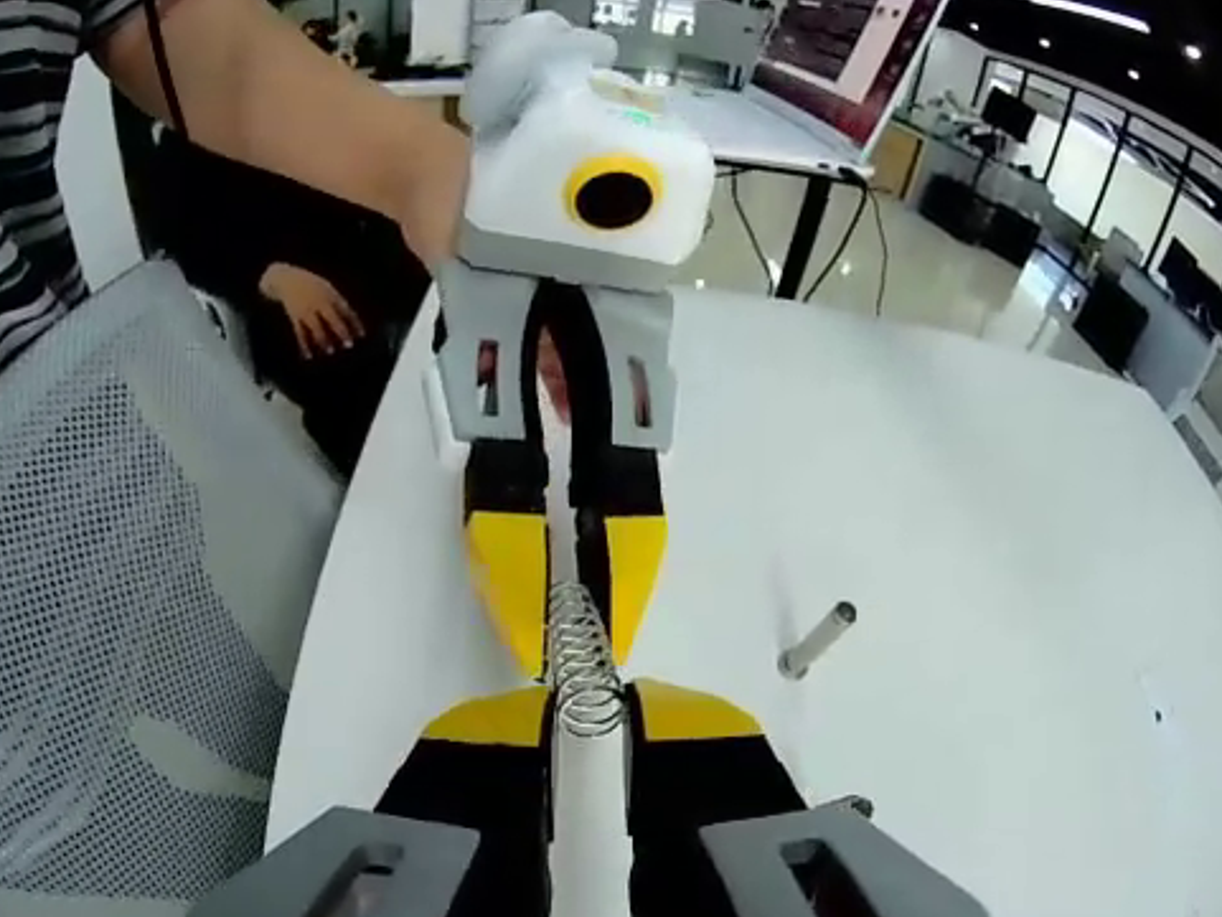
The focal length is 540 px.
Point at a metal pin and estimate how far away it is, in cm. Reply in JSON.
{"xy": [796, 664], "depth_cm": 23.0}
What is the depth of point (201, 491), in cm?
20.2
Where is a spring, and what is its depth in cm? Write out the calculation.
Location: (583, 676)
Opposite edges: (548, 667), (610, 650)
Span in the image = √((610 − 548)² + (667 − 650)²) = 64 px
True span ≈ 1.6 cm
Depth = focal length × true span ÷ span in the image = 540 × 1.6 ÷ 64 = 13.5 cm
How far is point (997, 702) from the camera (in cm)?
21.8
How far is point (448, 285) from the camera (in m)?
0.165
